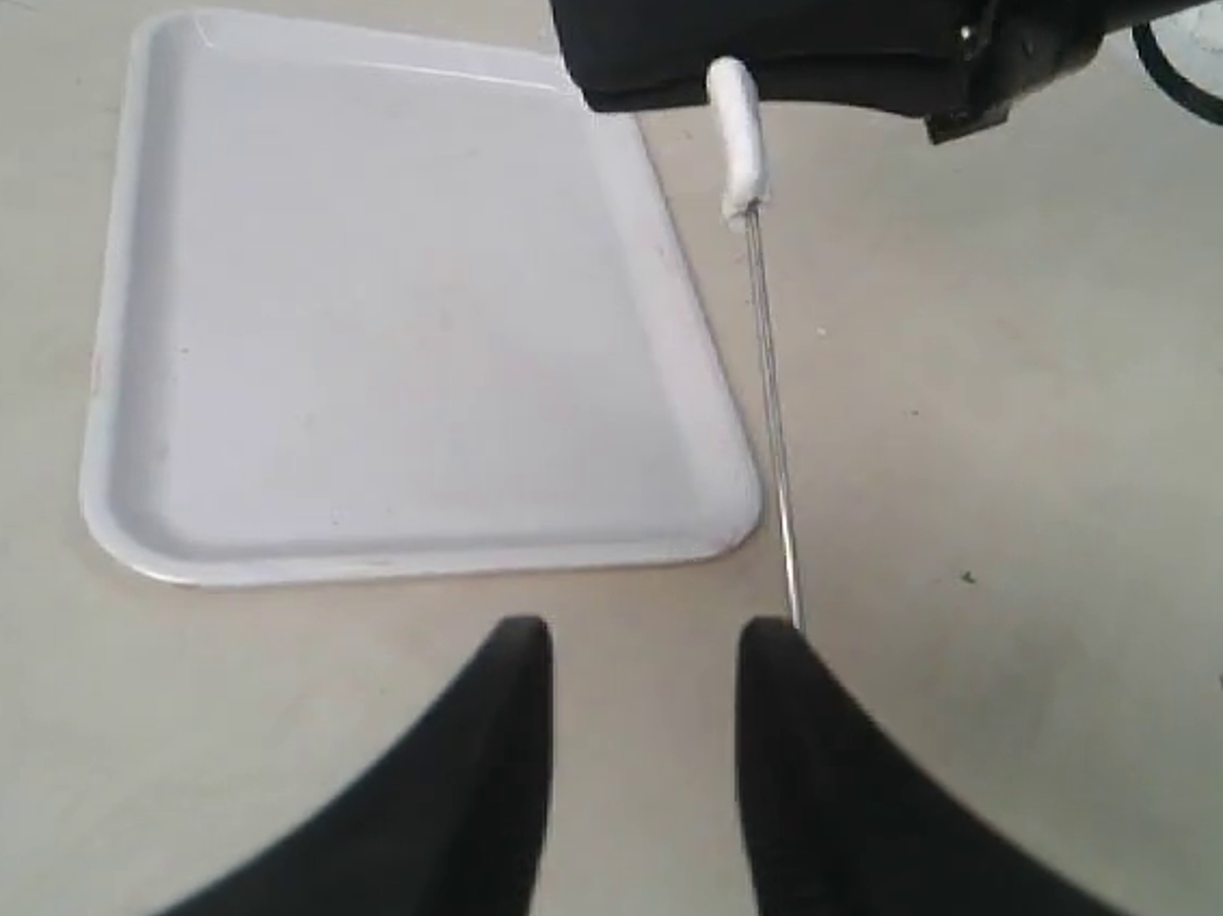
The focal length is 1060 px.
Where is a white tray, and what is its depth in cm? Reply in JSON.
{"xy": [405, 335], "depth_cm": 35.0}
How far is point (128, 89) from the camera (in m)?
0.38
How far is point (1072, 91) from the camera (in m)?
0.63
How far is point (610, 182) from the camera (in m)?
0.44
